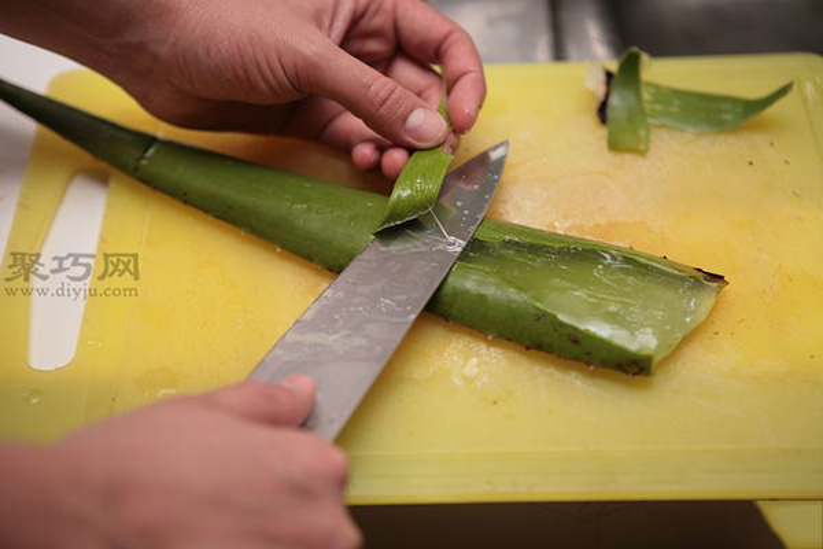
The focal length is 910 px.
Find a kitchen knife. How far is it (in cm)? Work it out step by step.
Location: (380, 298)
Opposite edges: (306, 424), (506, 142)
Size in pixels = √((506 - 306)² + (424 - 142)²) = 346 px
Actual size ≈ 15.5 cm
Distance = focal length × actual size / size in pixels = 910 × 15.5 / 346 = 40.8 cm
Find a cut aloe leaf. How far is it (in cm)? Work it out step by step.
Location: (665, 106)
Opposite edges: (600, 100), (783, 95)
Size in pixels = √((783 - 600)² + (100 - 95)²) = 183 px
Actual size ≈ 10.2 cm
Distance = focal length × actual size / size in pixels = 910 × 10.2 / 183 = 50.7 cm
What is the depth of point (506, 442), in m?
0.402
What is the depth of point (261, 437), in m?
0.322
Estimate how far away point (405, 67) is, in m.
0.525
